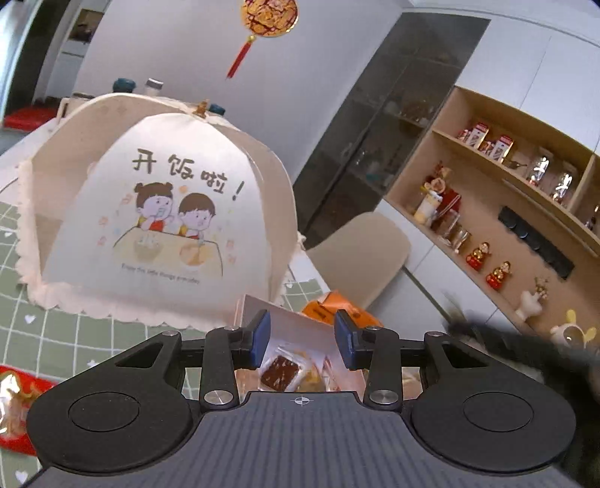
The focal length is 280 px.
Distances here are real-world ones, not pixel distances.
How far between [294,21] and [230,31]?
422 mm

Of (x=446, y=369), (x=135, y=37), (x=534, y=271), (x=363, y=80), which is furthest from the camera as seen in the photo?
(x=363, y=80)

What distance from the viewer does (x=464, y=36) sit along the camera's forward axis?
111.0cm

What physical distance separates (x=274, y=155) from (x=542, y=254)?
4.112 feet

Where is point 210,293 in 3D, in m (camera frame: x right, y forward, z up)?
(-0.135, 0.403, -0.068)

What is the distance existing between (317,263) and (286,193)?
794 millimetres

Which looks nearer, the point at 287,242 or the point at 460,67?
the point at 287,242

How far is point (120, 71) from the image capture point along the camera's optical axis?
1194 mm

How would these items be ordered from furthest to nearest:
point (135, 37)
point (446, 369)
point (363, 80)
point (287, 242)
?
point (363, 80), point (135, 37), point (287, 242), point (446, 369)

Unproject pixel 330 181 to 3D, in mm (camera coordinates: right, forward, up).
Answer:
(202, 1849, 449)

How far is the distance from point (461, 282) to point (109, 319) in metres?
1.183

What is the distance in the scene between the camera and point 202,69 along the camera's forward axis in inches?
56.13

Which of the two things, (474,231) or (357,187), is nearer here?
(474,231)

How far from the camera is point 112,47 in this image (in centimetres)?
106.8

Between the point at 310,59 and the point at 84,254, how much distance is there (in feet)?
6.242

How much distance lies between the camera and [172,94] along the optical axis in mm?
1448

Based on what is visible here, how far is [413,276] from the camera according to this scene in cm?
122.3

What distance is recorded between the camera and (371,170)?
1609 millimetres

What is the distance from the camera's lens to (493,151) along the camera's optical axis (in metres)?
1.161

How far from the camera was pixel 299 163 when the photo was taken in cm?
212.9

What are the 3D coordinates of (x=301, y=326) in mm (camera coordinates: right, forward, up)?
(1, 438, -124)

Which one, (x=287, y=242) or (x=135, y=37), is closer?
(x=287, y=242)

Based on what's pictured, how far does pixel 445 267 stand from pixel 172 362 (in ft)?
4.038
